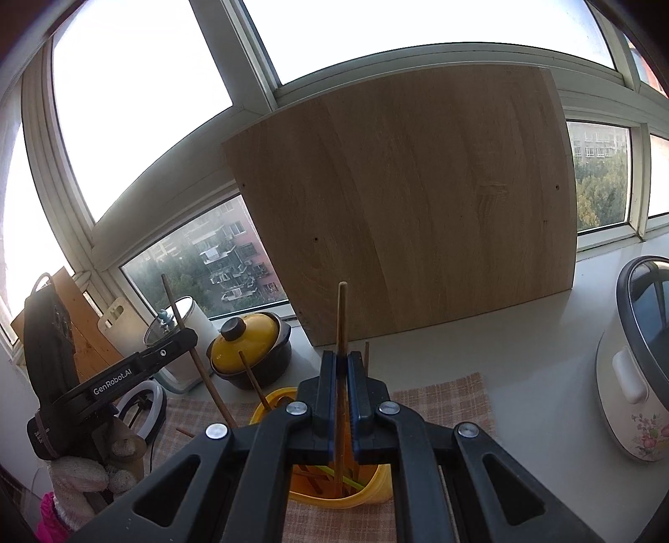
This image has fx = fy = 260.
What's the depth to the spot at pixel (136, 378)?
5.0in
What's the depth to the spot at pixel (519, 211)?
12.4in
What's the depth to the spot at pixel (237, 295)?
25.6in
